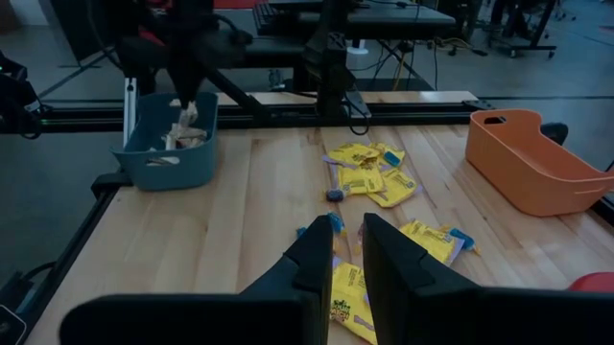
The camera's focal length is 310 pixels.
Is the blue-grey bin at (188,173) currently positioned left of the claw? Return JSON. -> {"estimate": true}
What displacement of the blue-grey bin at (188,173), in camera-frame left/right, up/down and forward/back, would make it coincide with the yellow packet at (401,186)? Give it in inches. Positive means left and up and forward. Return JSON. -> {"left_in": -12.7, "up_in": -0.8, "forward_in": 0.9}
